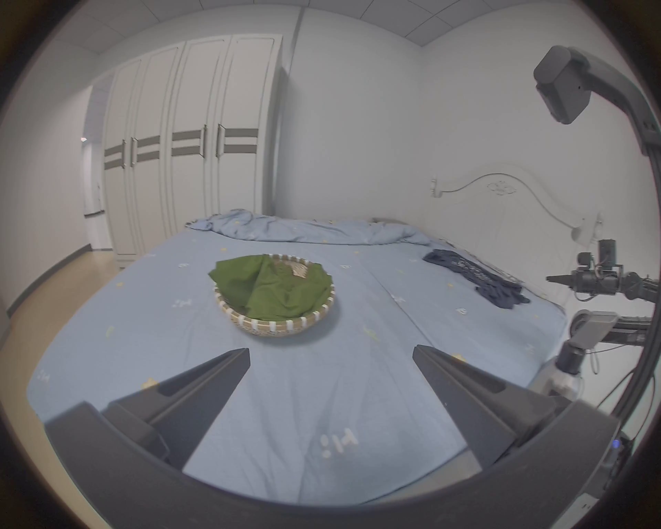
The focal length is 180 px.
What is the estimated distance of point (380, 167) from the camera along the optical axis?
184.2cm

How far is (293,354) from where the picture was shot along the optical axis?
332 mm

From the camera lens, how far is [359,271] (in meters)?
0.717

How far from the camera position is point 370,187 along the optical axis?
192.7cm

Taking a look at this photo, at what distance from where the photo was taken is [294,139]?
152.6 centimetres

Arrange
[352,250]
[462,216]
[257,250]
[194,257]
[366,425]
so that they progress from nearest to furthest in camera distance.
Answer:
[366,425]
[194,257]
[257,250]
[352,250]
[462,216]

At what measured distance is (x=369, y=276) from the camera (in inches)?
27.09

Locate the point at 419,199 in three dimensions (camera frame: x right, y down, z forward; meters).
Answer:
(0.940, -0.692, 1.716)

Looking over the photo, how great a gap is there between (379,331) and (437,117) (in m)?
2.062

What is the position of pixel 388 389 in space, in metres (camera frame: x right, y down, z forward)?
(0.108, 0.234, 0.285)

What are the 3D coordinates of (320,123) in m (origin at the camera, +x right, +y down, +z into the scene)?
(-0.106, -1.418, 1.494)

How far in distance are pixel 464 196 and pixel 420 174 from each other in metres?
0.654

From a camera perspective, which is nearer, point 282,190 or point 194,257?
point 194,257

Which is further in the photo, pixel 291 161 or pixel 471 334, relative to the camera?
pixel 291 161

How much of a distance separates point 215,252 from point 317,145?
1528 mm

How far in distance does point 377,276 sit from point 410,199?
1.556m

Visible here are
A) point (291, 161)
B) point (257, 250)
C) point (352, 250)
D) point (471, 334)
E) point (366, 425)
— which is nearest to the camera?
point (366, 425)

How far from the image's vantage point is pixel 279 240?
0.883 metres

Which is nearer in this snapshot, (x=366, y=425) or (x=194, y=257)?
(x=366, y=425)

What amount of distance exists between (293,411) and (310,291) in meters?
0.234

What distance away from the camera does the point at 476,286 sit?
0.738 meters

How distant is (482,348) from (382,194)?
6.405 ft

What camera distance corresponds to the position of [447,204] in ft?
4.441
